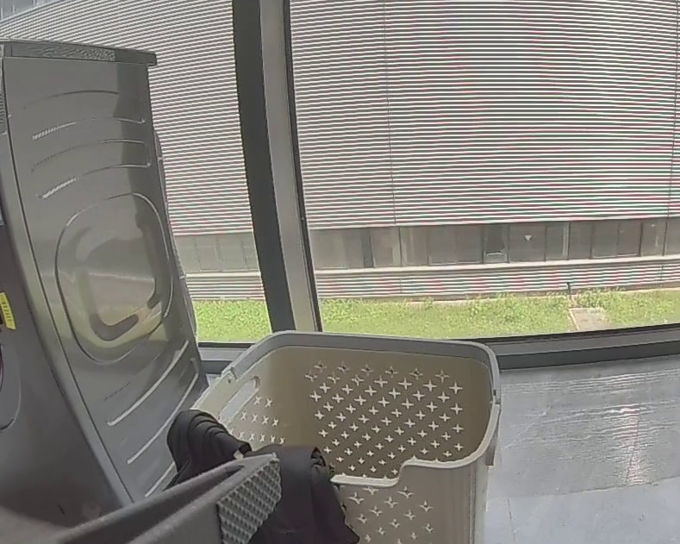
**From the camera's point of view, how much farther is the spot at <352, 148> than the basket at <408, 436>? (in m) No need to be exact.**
0.34 m

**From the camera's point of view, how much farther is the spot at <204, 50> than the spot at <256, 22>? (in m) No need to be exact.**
0.18 m

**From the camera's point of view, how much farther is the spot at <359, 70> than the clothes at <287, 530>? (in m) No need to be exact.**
0.53 m

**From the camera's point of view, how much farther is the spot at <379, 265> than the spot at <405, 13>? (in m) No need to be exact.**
0.25 m

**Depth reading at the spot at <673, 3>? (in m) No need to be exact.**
0.76 m

